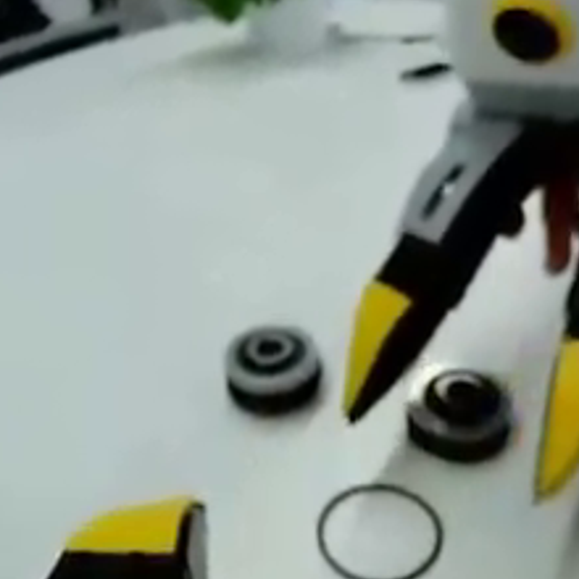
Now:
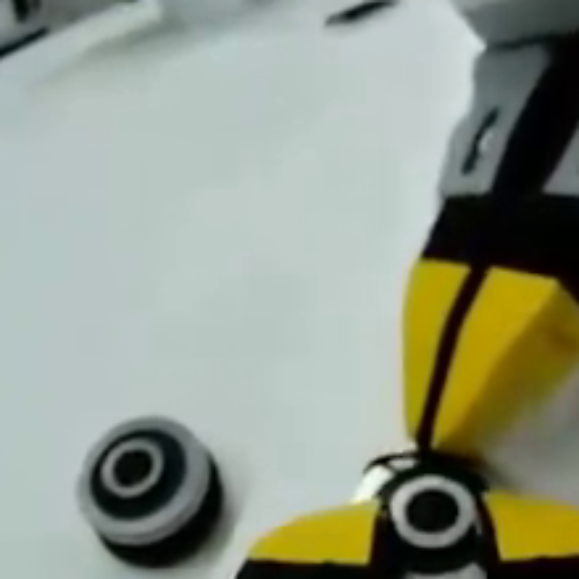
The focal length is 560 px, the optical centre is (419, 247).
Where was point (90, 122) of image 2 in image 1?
[193, 125]
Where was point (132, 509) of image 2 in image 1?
[264, 372]
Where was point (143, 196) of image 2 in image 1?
[250, 191]
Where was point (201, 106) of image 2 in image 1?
[293, 130]
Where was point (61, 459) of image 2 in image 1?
[193, 352]
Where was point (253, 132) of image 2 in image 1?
[339, 159]
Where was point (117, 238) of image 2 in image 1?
[231, 218]
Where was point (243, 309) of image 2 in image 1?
[334, 277]
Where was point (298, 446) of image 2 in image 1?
hidden
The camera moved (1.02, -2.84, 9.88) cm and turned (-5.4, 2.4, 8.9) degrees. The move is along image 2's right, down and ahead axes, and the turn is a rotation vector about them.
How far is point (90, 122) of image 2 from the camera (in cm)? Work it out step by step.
Same point in image 1: (193, 125)
Lens distortion: too large to triangulate
Depth by eye ≈ 43.0 cm
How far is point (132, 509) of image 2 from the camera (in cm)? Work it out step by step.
Same point in image 1: (264, 372)
Lens distortion: too large to triangulate
Depth by eye ≈ 12.2 cm
